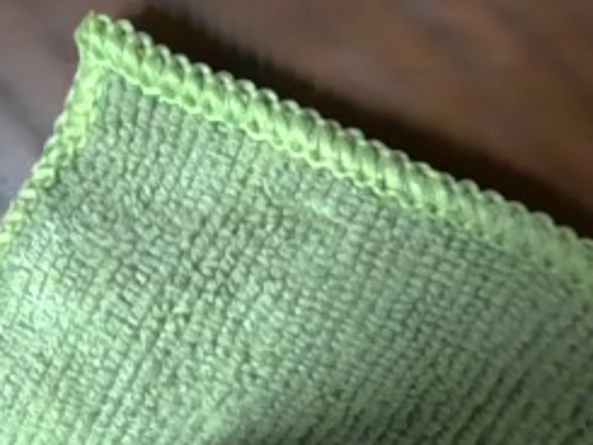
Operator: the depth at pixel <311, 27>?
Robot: 8.8 cm
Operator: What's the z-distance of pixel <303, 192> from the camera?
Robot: 8.8 cm
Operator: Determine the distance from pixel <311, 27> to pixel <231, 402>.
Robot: 4.4 cm
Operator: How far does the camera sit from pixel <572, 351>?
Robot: 8.6 cm
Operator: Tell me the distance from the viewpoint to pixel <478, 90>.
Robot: 8.7 cm
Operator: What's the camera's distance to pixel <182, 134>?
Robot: 8.9 cm
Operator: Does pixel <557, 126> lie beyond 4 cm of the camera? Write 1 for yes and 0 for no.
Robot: 1
